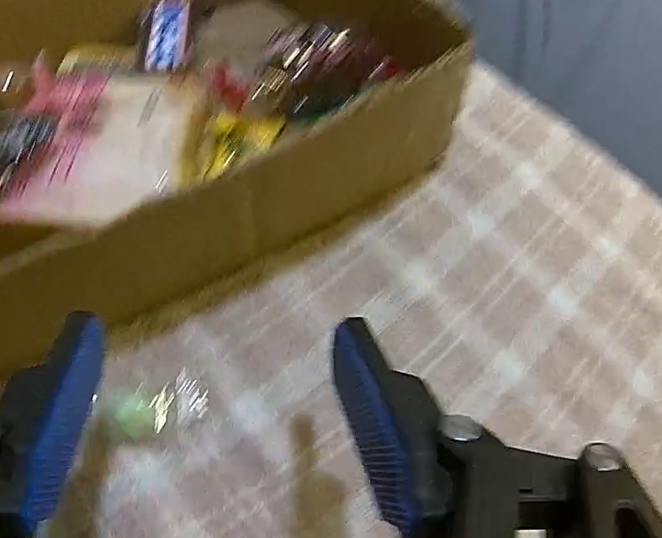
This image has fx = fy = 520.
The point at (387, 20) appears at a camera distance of twenty-one centimetres.
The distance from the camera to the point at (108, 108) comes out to eighteen centimetres.
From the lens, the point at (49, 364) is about nine centimetres away.
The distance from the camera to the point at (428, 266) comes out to twenty centimetres.
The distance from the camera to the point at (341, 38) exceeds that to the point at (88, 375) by ten centimetres.
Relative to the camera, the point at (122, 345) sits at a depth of seventeen centimetres.
